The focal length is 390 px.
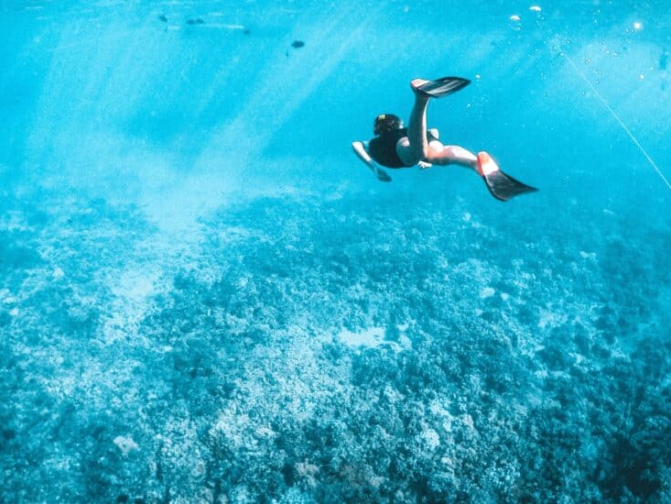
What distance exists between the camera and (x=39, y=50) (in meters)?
74.5

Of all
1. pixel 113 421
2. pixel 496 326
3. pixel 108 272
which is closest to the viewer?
pixel 113 421

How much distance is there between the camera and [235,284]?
12253mm

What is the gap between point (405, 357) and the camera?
373 inches

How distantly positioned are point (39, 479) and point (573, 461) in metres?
9.70

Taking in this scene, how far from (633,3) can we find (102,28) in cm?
4687

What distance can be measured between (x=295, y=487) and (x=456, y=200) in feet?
47.1

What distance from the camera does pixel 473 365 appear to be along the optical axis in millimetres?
9057

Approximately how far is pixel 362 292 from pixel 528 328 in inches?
194

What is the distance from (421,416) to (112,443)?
6056mm

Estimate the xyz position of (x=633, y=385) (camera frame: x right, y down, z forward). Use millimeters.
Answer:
(7060, 3168, 8387)

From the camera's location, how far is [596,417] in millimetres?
7637

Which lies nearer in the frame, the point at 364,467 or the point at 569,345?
the point at 364,467

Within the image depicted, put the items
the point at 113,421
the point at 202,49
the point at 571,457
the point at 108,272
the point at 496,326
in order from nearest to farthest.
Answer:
1. the point at 571,457
2. the point at 113,421
3. the point at 496,326
4. the point at 108,272
5. the point at 202,49

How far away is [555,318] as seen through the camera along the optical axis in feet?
35.1

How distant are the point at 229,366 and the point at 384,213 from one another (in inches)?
383

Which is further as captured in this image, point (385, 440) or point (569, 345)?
point (569, 345)

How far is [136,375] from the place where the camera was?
9451mm

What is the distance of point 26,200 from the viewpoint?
1939cm

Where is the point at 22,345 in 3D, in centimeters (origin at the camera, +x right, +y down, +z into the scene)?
(-756, 230, 1044)

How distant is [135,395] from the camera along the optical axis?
8.95 m

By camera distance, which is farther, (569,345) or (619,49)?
(619,49)

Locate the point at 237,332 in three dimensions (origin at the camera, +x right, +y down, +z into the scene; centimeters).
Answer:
(-248, 209, 1043)
